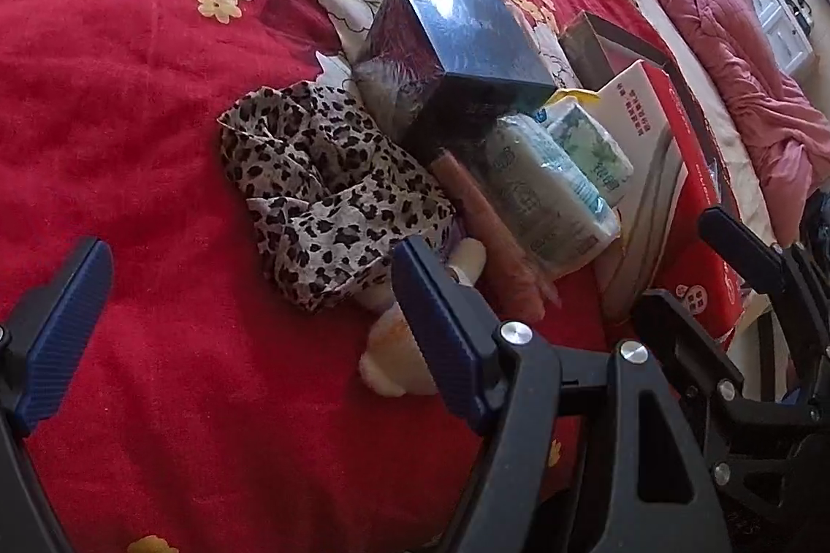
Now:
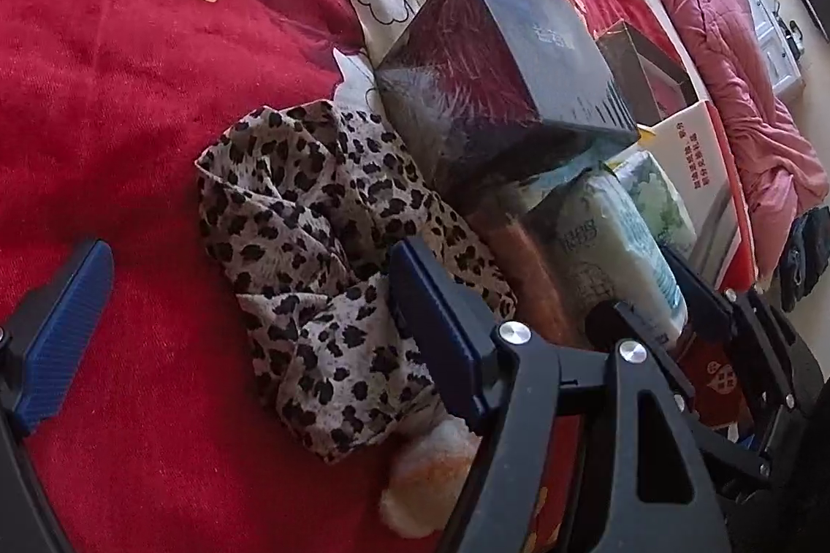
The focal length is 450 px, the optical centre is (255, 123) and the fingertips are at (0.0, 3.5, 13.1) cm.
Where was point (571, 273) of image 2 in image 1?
[506, 193]
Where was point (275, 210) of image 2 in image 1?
[269, 144]
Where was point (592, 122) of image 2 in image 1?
[504, 77]
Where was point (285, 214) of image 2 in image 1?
[275, 147]
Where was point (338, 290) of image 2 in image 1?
[316, 199]
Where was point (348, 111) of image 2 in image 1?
[320, 86]
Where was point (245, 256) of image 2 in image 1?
[250, 174]
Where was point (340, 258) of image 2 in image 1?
[317, 178]
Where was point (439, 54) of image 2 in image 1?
[387, 45]
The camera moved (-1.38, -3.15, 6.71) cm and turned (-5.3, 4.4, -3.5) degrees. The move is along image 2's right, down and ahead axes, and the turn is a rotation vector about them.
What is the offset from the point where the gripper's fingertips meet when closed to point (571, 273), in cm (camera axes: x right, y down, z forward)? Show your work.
In image 1: (506, 193)
Lens distortion: too large to triangulate
Depth ≈ 12.2 cm
Right of the camera ≈ 11.0 cm
Down from the camera ≈ 5.2 cm
From the fingertips = (right, down, depth) - fingertips = (11.0, 5.2, 12.2) - (0.0, 3.5, 13.1) = (11.0, 1.7, -0.9) cm
Would closing now pinch that exact spot? no
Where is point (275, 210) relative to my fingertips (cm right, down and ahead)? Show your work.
In image 1: (269, 144)
Lens distortion: small
Without the rotation = (269, 144) rotated by (5.3, -4.4, 3.5) degrees = (234, 102)
Disparity in y = 102 - 210 = -108 px
Pixels from centre = 102 - 123 = -21 px
Depth = (focal length × move down - pixels from centre × move ahead) / disparity = (450 × (-3.15) - (-21) × 6.71) / (-108) = (-1417.5 - (-140.91)) / (-108) = -1276.59 / (-108) = 11.8 cm
Right of the camera = (x - centre x) × depth / focal length = (275 - 255) × 11.8 / 450 = 0.5 cm
Down from the camera = (y - centre y) × depth / focal length = (210 - 123) × 11.8 / 450 = 2.3 cm
From the fingertips = (right, down, depth) - fingertips = (0.5, 2.3, 11.8) - (0.0, 3.5, 13.1) = (0.5, -1.2, -1.3) cm
Would closing now pinch that exact spot? maybe
